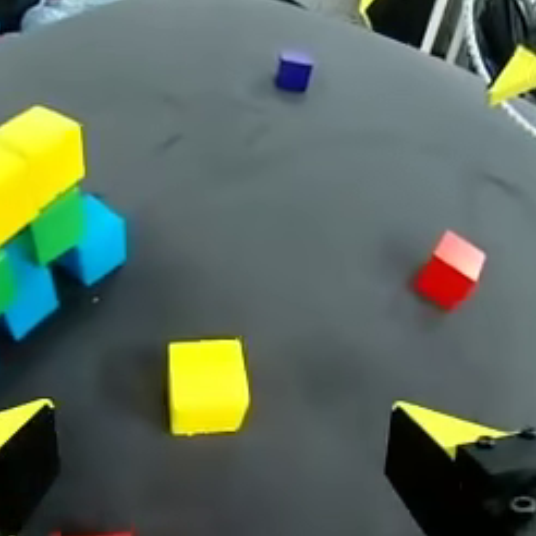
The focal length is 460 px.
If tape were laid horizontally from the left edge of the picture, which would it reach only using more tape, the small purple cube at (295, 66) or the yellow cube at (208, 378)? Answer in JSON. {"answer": "the small purple cube"}
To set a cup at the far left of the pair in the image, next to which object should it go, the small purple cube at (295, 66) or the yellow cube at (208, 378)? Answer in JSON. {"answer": "the yellow cube"}
